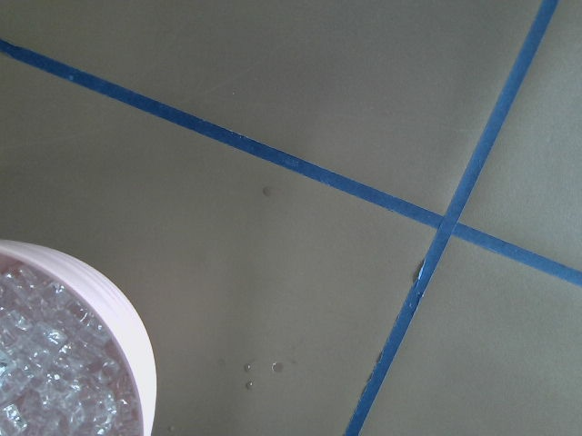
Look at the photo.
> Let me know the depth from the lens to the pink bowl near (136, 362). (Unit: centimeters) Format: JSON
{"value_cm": 23.2}
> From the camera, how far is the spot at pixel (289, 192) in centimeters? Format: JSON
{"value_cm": 30.2}
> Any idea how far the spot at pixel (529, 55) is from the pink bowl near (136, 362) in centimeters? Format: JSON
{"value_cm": 31.7}
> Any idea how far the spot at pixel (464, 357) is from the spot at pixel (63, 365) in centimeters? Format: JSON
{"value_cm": 27.9}
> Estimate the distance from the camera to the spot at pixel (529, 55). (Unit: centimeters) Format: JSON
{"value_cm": 28.6}
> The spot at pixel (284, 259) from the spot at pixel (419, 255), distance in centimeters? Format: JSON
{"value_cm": 9.8}
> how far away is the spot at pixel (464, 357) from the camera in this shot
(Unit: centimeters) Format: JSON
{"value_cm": 31.2}
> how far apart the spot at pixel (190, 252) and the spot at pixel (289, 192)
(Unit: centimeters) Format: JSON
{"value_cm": 8.6}
